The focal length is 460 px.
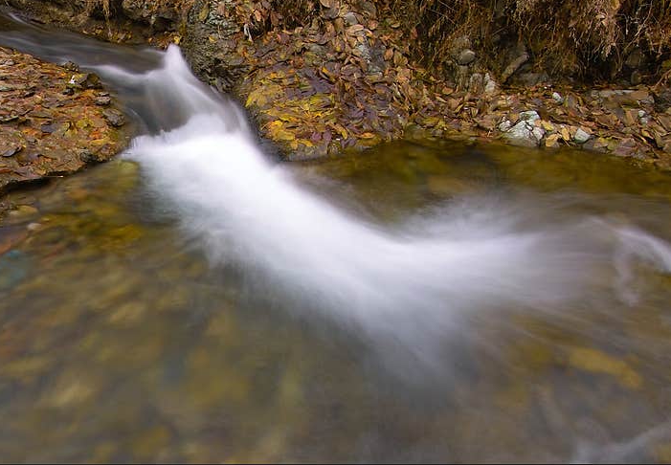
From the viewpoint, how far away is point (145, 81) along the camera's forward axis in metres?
6.05

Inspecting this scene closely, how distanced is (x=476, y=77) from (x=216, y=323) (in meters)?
4.65

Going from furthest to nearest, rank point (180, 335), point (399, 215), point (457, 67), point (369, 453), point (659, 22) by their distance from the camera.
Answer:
point (457, 67), point (659, 22), point (399, 215), point (180, 335), point (369, 453)

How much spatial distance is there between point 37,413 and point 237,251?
171cm

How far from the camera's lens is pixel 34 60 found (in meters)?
5.91

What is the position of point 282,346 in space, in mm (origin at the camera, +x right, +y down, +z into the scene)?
(-308, 672, 2699)

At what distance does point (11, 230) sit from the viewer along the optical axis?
3442mm

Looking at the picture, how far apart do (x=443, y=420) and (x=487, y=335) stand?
75cm

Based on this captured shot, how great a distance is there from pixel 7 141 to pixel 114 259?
6.84 ft

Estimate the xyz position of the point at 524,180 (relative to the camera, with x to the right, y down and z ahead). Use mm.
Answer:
(1908, -527, 4650)

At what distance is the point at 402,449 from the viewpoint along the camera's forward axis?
2098 millimetres

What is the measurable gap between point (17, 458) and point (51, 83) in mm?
4708

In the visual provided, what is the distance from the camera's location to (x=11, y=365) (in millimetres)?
2430

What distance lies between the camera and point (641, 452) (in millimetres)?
2054

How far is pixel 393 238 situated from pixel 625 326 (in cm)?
179

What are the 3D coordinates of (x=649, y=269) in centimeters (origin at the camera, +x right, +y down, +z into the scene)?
(225, 26, 328)

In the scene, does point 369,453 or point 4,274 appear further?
point 4,274

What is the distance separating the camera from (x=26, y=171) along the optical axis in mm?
4066

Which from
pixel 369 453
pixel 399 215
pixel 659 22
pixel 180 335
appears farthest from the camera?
pixel 659 22

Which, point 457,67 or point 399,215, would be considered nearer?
point 399,215

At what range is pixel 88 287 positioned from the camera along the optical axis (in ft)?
9.80

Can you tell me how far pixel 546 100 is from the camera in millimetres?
5543

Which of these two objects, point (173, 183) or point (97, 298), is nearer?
point (97, 298)
